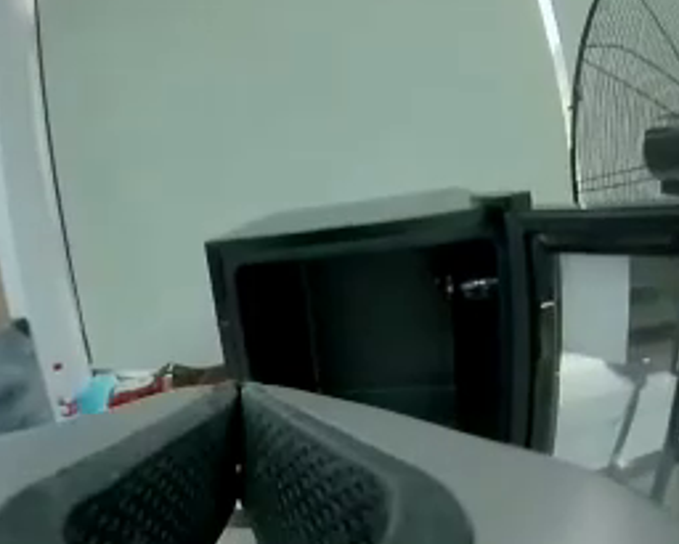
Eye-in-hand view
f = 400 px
[request] camera to pixel (96, 319) distance pls
In inches, please.
[reply] Approximately 51.7 inches.
[request] Please report the distance between the lens and pixel (404, 46). In inches, please.
[reply] Close to 42.3 inches.
[request] Estimate, in the real 3D scene, the distance from pixel (404, 46) to pixel (78, 78). In inches, please.
[reply] The distance is about 43.6 inches.
[request] Next, the distance between pixel (221, 14) and pixel (547, 356). In inches, please.
[reply] It's about 47.8 inches.
[request] Pixel (547, 356) vs pixel (208, 30), which is nearer the lens?
[reply] Should be pixel (547, 356).
[request] What's the straight distance from pixel (96, 319) over to pixel (237, 139) in inches?
[reply] ~33.6 inches
[request] What's the distance to pixel (237, 139) from the camera position in inches?
[reply] Its depth is about 45.0 inches.
[request] How far is pixel (78, 78) from me, looking through this camera in inches?
[reply] Roughly 42.5 inches.
